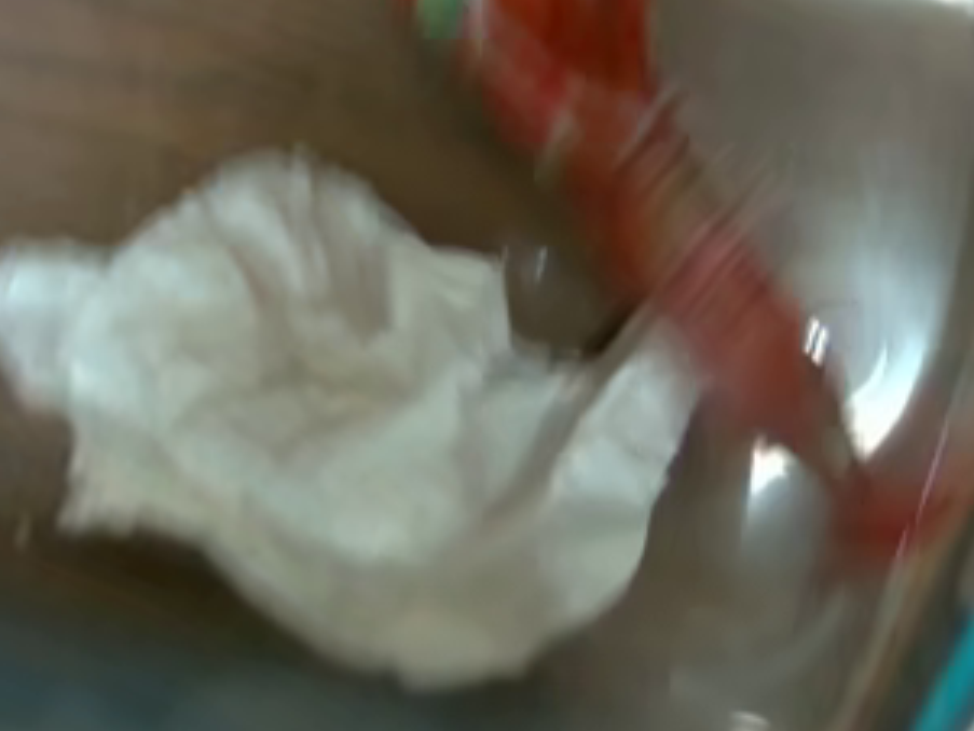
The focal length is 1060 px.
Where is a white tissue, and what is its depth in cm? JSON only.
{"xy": [409, 473], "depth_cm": 16.6}
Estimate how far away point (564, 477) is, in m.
0.169
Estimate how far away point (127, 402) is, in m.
0.171
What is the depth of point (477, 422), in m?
0.166
